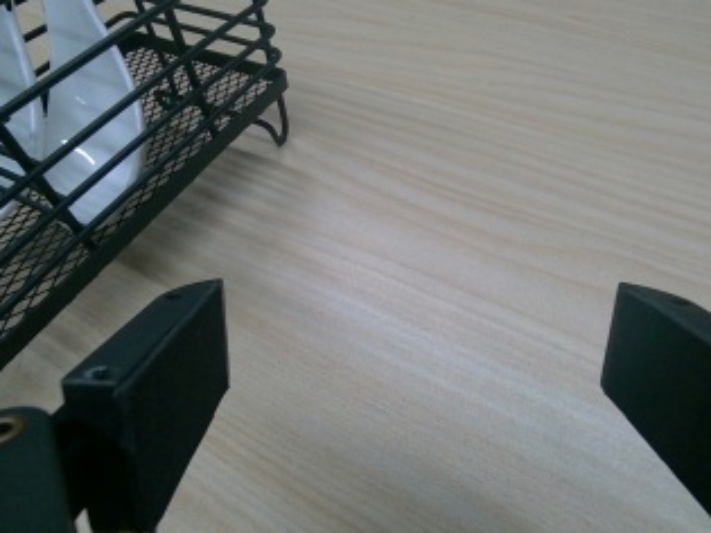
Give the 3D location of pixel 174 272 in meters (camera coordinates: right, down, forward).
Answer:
(-0.065, 0.002, 0.178)

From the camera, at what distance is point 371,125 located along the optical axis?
0.729ft

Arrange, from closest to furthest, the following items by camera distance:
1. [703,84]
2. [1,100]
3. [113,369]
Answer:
1. [113,369]
2. [1,100]
3. [703,84]

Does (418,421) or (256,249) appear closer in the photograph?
(418,421)

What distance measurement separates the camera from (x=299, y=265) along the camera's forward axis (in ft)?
0.58

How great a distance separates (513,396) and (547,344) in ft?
0.07

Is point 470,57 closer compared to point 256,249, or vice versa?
point 256,249

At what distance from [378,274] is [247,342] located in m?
0.05

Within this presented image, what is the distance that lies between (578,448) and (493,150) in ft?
0.41

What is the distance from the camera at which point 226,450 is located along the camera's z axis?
0.460 feet

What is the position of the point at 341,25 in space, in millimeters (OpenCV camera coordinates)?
(-7, -135, 275)

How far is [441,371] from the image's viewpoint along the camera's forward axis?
15.0 centimetres

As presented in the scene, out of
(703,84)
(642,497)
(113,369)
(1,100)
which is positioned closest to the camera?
(113,369)

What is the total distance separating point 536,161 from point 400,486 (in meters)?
0.14

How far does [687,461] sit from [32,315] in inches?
5.95

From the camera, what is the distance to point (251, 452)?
0.14 meters

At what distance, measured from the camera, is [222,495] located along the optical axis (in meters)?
0.13

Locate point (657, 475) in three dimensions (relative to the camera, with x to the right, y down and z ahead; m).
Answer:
(0.082, 0.056, 0.129)

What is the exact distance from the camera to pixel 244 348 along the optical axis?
0.16 meters

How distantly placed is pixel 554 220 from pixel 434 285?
56 mm

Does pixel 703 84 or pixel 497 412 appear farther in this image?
pixel 703 84

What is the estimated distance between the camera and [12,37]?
0.474ft

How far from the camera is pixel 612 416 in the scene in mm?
139
